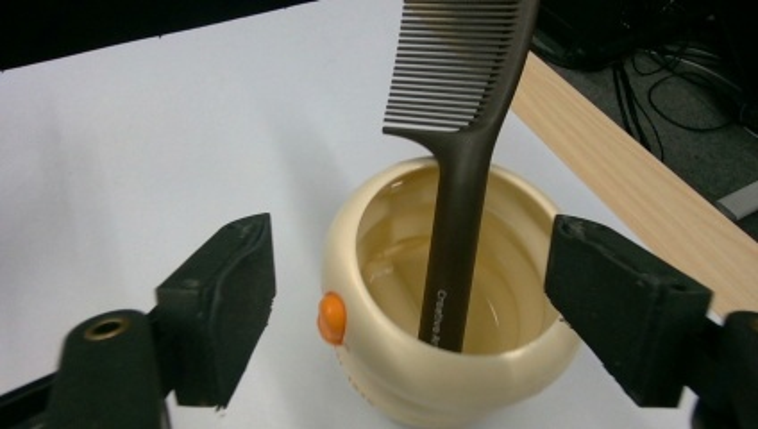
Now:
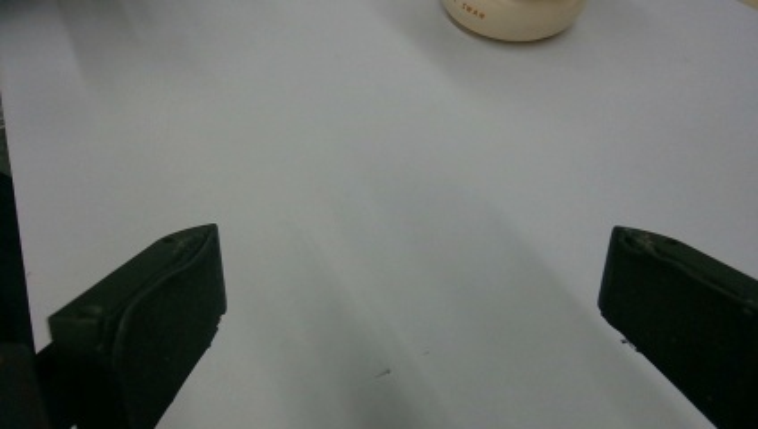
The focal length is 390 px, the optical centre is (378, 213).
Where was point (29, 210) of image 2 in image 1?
out of view
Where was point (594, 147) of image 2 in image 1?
out of view
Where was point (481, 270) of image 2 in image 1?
out of view
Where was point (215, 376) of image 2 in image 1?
out of view
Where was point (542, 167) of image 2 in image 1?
out of view
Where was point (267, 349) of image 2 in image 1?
out of view
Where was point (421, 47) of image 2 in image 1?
[294, 413]
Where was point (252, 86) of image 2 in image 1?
out of view
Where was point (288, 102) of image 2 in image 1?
out of view
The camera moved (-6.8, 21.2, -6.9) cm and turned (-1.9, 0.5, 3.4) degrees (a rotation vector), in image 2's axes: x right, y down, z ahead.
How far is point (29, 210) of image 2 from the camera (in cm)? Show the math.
Match in image 1: out of view, so can't triangulate
Depth: about 19.7 cm
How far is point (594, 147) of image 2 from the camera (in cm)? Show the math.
Match in image 1: out of view, so can't triangulate
Depth: about 22.0 cm
